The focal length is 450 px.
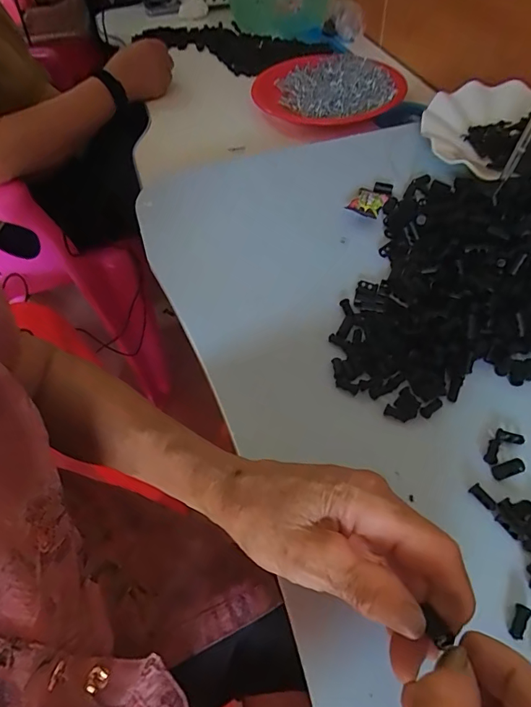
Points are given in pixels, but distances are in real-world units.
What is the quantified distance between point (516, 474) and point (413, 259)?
19.4 cm

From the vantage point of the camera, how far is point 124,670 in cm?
29.4

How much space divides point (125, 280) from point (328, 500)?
0.810 m

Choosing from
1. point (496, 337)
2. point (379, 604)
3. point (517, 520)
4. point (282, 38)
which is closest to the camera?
point (379, 604)

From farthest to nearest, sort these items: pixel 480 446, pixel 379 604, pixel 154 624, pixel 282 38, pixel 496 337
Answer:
pixel 282 38, pixel 154 624, pixel 496 337, pixel 480 446, pixel 379 604

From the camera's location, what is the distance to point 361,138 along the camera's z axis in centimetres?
51.5

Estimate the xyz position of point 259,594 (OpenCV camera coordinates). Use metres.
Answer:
(-0.006, 0.245, 0.461)

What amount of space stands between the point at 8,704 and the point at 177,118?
38.98 inches

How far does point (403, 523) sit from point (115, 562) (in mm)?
239

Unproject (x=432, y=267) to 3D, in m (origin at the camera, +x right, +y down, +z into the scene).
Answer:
(0.137, -0.070, 0.370)

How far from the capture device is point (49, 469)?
9.78 inches

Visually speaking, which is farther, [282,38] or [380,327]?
[282,38]

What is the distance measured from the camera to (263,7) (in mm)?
900

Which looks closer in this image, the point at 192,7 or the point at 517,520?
the point at 517,520

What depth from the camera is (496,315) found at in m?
0.334

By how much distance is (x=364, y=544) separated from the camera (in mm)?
215

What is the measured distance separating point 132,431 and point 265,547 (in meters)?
0.127

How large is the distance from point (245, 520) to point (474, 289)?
25.2 cm

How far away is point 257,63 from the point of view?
0.860 m

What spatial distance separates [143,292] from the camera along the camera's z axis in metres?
0.918

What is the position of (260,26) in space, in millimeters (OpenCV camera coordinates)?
(-11, -655, 906)

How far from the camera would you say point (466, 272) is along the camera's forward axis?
0.353 meters

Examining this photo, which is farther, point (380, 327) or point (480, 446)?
point (380, 327)
